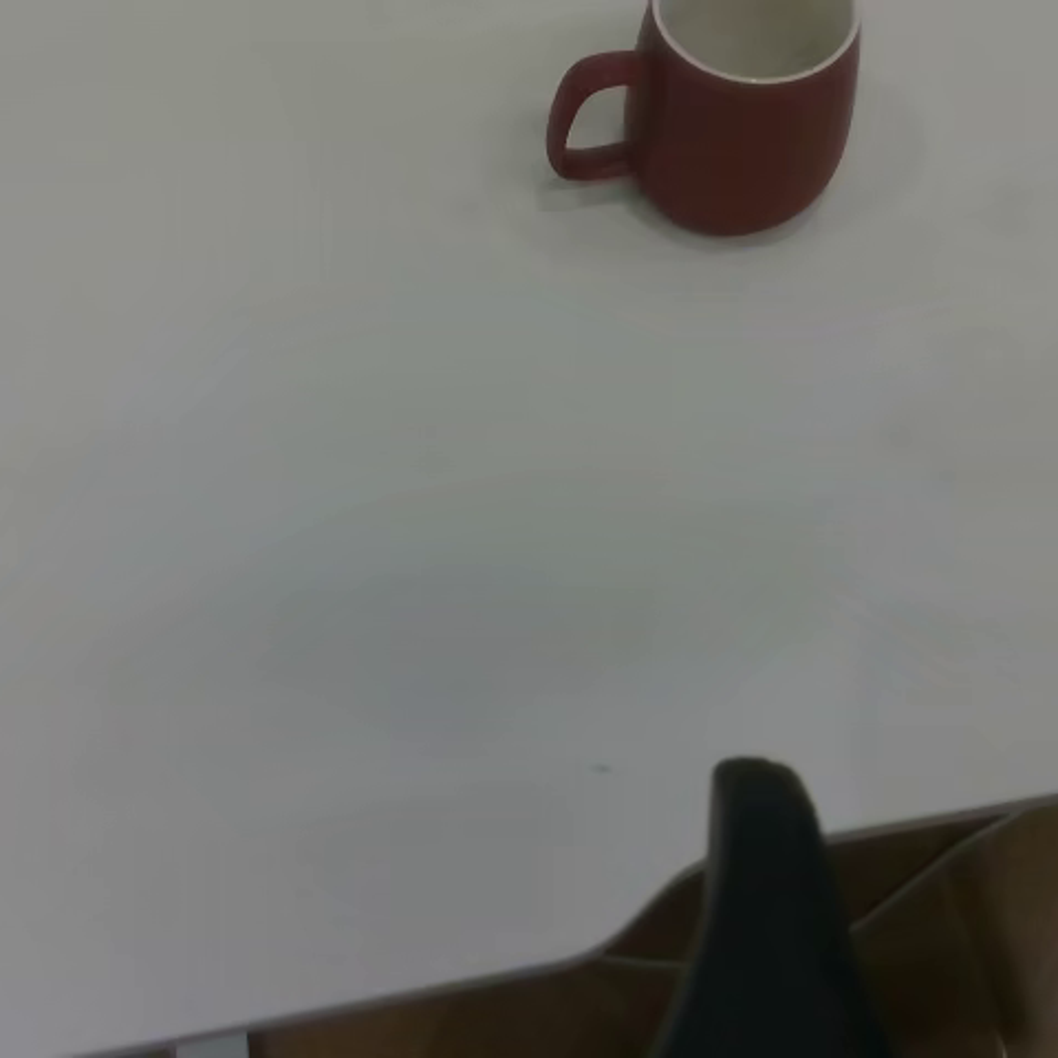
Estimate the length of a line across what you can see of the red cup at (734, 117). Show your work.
True span ≈ 11.9 cm
Opposite edges: (549, 117), (849, 117)
Apparent span = 849 - 549 = 300 px
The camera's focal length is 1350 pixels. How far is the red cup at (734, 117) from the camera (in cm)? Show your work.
Depth = focal length · true span / apparent span = 1350 · 11.9 / 300 = 53.5 cm
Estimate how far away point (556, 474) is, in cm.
52.7
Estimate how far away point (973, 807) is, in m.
0.470
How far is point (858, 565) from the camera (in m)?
0.509
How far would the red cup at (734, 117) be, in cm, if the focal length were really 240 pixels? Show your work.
Depth = focal length · true span / apparent span = 240 · 11.9 / 300 = 9.5 cm
